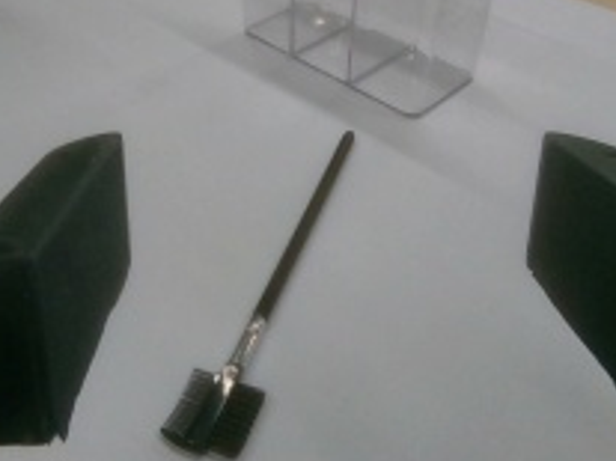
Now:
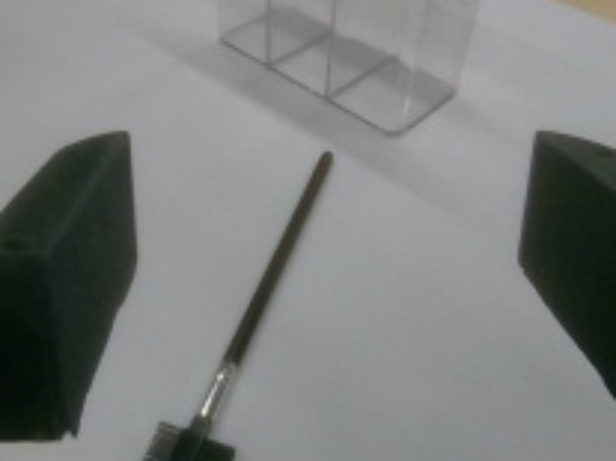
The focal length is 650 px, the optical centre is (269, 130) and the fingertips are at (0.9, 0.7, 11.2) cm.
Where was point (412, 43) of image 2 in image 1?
[429, 31]
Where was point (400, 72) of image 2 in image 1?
[418, 61]
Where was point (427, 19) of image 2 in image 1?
[443, 6]
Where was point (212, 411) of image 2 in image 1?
[243, 359]
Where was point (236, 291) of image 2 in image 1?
[263, 256]
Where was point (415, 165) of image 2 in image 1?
[434, 144]
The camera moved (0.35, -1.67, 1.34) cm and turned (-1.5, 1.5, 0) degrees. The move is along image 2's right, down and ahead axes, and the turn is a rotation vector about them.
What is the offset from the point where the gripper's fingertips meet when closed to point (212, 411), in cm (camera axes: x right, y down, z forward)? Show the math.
Match in image 1: (243, 359)
Lens distortion: small
Without the rotation = (243, 359) rotated by (1.5, -1.5, 0) degrees = (226, 340)
Shift in y = 340 - 411 = -71 px
Pixels from centre = 340 - 130 = 210 px
Depth = (focal length * move down - pixels from centre * move ahead) / shift = (650 * (-1.67) - 210 * 1.34) / (-71) = (-1085.5 - 281.4) / (-71) = -1366.9 / (-71) = 19.3 cm
Right of the camera = (x - centre x) * depth / focal length = (212 - 269) * 19.3 / 650 = -1.7 cm
Down from the camera = (y - centre y) * depth / focal length = (411 - 130) * 19.3 / 650 = 8.3 cm
From the fingertips = (right, down, depth) - fingertips = (-1.7, 8.3, 19.3) - (0.9, 0.7, 11.2) = (-2.6, 7.6, 8.1) cm
Between the fingers? no
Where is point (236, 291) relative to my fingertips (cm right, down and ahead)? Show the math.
Match in image 1: (263, 256)
Lens distortion: small
Without the rotation = (263, 256) rotated by (1.5, -1.5, 0) degrees = (246, 238)
Shift in y = 238 - 291 = -53 px
Pixels from centre = 238 - 130 = 108 px
Depth = (focal length * move down - pixels from centre * move ahead) / shift = (650 * (-1.67) - 108 * 1.34) / (-53) = (-1085.5 - 144.72) / (-53) = -1230.22 / (-53) = 23.2 cm
Right of the camera = (x - centre x) * depth / focal length = (236 - 269) * 23.2 / 650 = -1.2 cm
Down from the camera = (y - centre y) * depth / focal length = (291 - 130) * 23.2 / 650 = 5.7 cm
From the fingertips = (right, down, depth) - fingertips = (-1.2, 5.7, 23.2) - (0.9, 0.7, 11.2) = (-2.1, 5.0, 12.0) cm
Between the fingers? no
